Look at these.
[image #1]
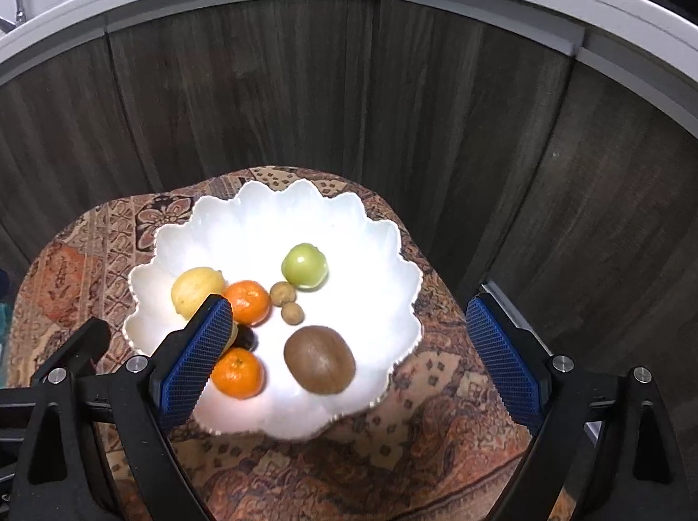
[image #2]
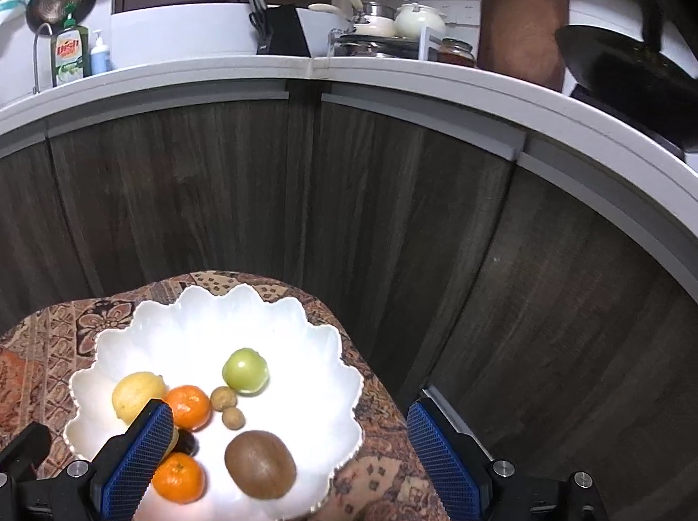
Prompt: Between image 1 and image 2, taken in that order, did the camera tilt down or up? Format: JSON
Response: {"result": "up"}

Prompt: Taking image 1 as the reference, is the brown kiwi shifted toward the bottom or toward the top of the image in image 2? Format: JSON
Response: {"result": "toward the bottom"}

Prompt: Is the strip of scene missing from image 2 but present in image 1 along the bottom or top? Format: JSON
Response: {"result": "bottom"}

